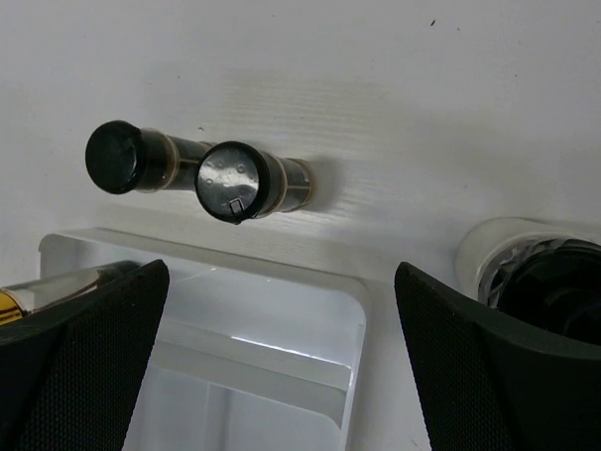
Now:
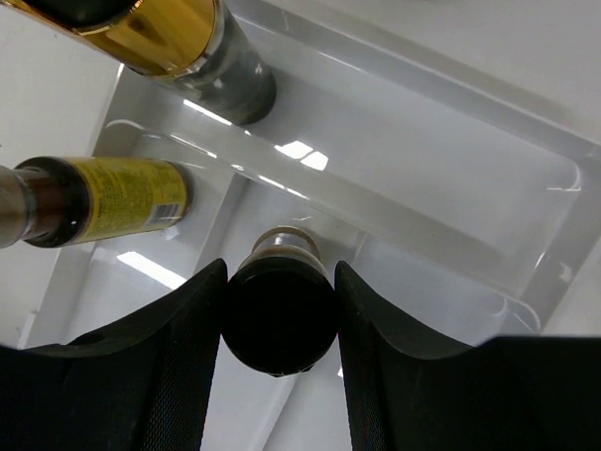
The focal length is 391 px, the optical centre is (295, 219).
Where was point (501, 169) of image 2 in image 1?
[307, 299]
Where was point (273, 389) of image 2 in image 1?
out of view
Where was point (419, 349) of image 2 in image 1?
on the gripper
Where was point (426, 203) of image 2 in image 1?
[264, 336]
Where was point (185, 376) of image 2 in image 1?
on the gripper
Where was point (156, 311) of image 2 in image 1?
on the gripper
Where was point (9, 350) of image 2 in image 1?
on the gripper
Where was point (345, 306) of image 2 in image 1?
on the gripper
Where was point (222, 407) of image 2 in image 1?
out of view
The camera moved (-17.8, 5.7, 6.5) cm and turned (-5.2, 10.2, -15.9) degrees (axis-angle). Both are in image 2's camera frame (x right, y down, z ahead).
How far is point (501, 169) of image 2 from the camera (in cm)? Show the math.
Same point in image 1: (307, 299)
Lens distortion: small
Without the rotation = (307, 299) rotated by (5.2, -10.2, 15.9) degrees = (220, 254)
Parallax in x = 220 - 501 = -281 px
Pixels from centre = 220 - 295 = -75 px
Depth = (focal length · move right - pixels from centre · move ahead) / parallax = (391 · (-17.8) - (-75) · 6.5) / (-281) = (-6959.8 - (-487.5)) / (-281) = -6472.3 / (-281) = 23.0 cm
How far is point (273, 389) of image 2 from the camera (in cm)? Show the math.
Same point in image 1: out of view, so can't triangulate
Estimated depth ≈ 25.8 cm
